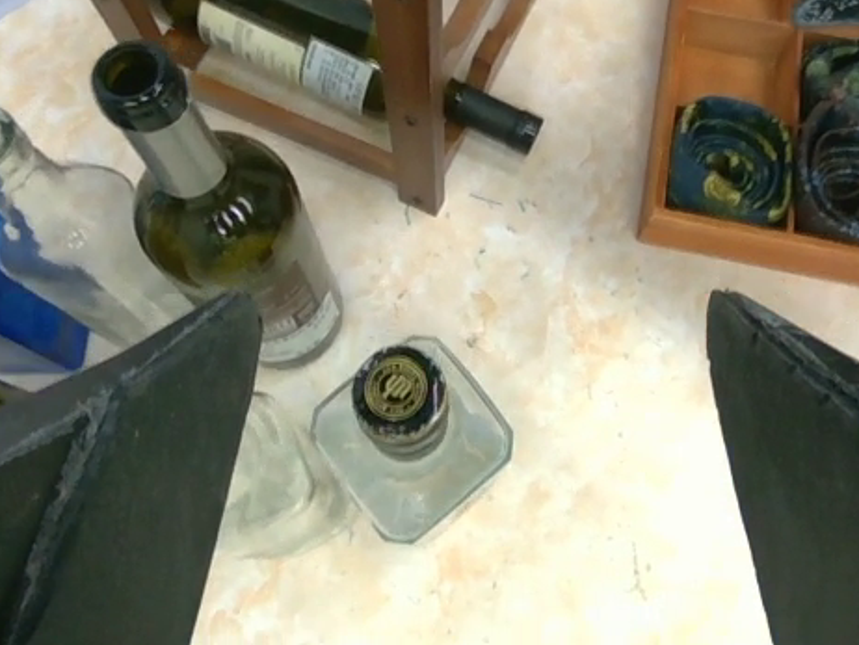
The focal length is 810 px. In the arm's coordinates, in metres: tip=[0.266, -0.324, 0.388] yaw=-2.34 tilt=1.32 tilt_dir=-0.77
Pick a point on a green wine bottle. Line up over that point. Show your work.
Green wine bottle: pixel (212, 214)
Spot straight below the gripper: (477, 454)
Offset right in the image ≈ -0.112 m
Offset up in the image ≈ 0.095 m
Image right, in the arm's axes = (cos(yaw), sin(yaw)) = (cos(-2.34), sin(-2.34)) = (-0.696, -0.718)
Image up, in the arm's axes = (-sin(yaw), cos(yaw)) = (0.718, -0.696)
Move = offset right * image right + offset up * image up = -0.112 * (-0.696, -0.718) + 0.095 * (0.718, -0.696) = (0.146, 0.014) m
Goal = tip + move = (0.266, -0.324) + (0.146, 0.014) = (0.412, -0.310) m
Length of the move = sqrt(0.146^2 + 0.014^2) = 0.147 m
Lined up already (within 0.02 m)? 0.147 >= 0.02, so no
